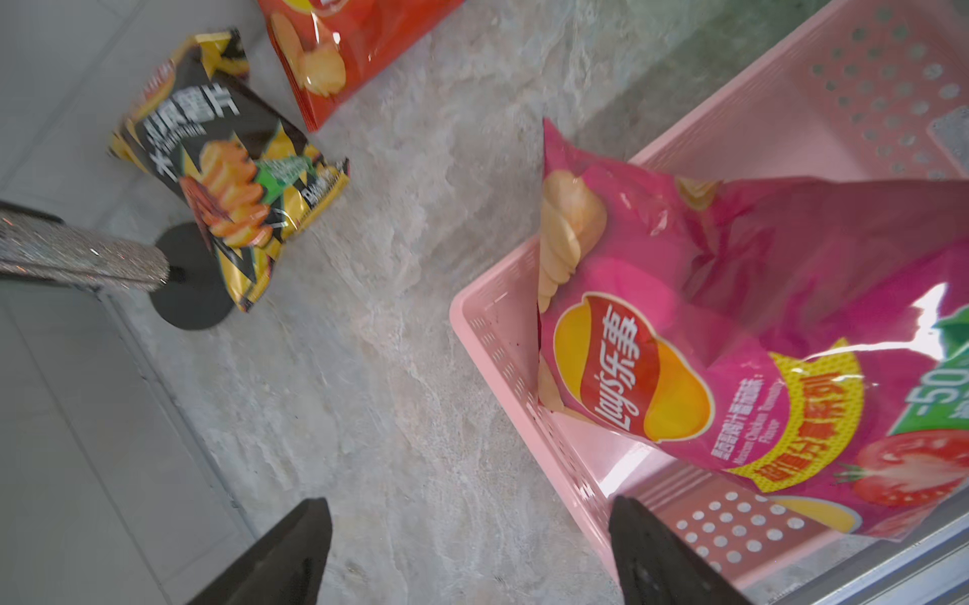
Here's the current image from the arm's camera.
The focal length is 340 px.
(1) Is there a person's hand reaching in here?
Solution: No, there isn't.
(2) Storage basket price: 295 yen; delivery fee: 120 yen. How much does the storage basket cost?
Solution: 295 yen
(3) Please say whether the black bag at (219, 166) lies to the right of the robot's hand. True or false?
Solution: false
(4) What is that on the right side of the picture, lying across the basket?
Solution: A bag of Lay's potato chips
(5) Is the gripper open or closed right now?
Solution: The gripper is open.
